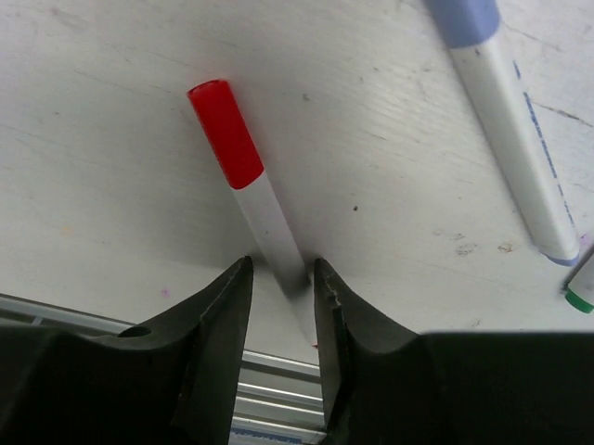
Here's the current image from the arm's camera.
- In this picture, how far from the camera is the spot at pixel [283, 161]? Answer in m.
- The camera is 0.118 meters from the spot at pixel [283, 161].
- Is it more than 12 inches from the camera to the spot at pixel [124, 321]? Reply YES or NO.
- NO
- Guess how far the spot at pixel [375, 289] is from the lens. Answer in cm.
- The spot at pixel [375, 289] sits about 15.6 centimeters away.
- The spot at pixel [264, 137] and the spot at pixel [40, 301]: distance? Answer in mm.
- I'd say 141 millimeters.
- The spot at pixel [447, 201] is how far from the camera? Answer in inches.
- It's 5.0 inches away.
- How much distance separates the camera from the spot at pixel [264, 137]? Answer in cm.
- 11.3 centimeters from the camera.
